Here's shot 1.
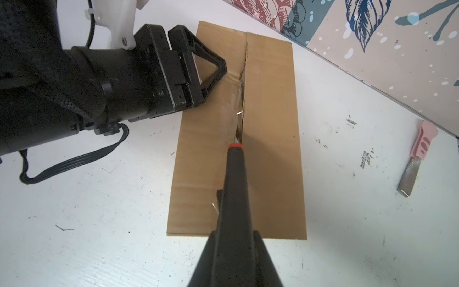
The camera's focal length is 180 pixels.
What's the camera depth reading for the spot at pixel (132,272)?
around 26.5 centimetres
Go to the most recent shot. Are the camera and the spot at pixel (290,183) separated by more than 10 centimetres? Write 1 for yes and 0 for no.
1
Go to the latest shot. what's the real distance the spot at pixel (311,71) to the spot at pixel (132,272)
around 55.2 centimetres
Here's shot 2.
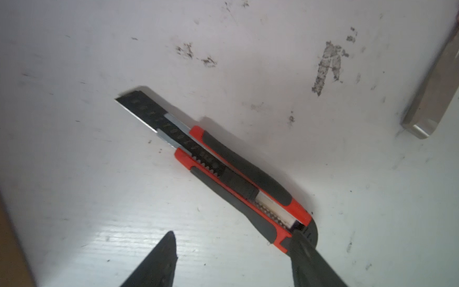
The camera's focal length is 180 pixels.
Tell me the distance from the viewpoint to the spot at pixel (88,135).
around 13.8 centimetres
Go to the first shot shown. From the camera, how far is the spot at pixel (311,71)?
around 46.6 centimetres
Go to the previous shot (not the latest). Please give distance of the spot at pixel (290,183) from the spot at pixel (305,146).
around 23.7 centimetres
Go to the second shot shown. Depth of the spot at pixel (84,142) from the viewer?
around 13.8 centimetres
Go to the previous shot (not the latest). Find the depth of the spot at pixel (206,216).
around 15.6 centimetres
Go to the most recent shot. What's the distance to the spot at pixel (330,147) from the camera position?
around 16.2 centimetres
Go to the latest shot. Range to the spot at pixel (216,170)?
around 14.2 centimetres
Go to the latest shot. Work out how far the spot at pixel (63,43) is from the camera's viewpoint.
around 13.1 centimetres
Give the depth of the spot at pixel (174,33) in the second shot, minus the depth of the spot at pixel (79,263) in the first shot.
-12.0 centimetres
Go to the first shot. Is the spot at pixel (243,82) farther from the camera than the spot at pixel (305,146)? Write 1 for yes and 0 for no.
0
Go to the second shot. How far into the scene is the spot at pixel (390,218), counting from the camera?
around 17.5 centimetres
